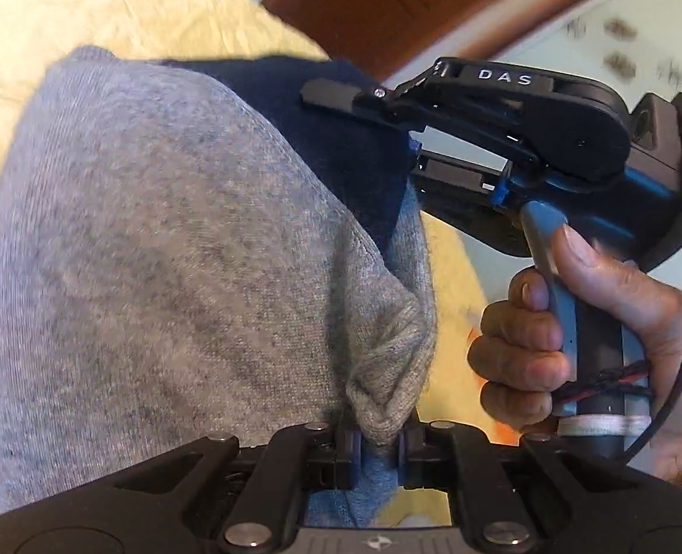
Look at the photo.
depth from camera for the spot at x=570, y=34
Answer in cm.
108.7 centimetres
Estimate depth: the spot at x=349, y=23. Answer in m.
2.126 metres
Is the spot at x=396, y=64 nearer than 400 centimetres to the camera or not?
Yes
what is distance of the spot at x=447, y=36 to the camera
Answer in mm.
2273 millimetres
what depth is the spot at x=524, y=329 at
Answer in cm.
19.5 centimetres
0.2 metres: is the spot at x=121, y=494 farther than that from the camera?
No
